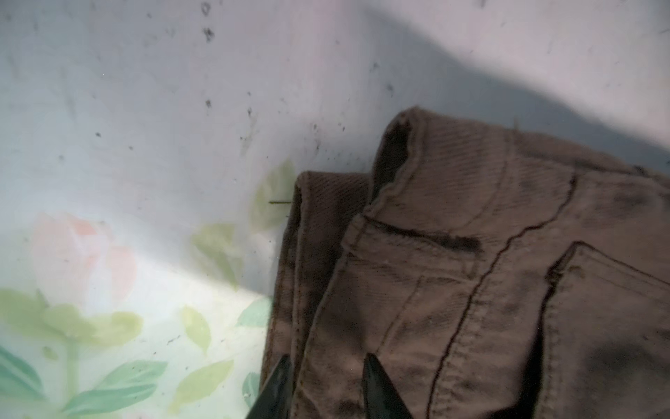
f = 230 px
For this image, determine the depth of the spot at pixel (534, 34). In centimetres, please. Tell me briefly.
9.0 cm or so.
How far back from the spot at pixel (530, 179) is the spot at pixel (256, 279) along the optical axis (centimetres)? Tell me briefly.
About 2.7 cm further away.
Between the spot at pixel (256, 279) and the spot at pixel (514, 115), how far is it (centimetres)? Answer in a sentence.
My estimate is 13.1 cm.
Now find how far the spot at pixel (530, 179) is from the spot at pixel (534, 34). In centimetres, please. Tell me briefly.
About 5.5 cm, straight-line.
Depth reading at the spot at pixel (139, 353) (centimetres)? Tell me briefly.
Estimated at 11.2 cm.
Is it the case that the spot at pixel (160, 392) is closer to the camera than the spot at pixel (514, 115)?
No
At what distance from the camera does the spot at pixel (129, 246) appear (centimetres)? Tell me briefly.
Somewhere near 9.5 cm.
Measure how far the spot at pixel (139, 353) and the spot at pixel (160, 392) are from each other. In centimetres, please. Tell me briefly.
roughly 2.6 cm
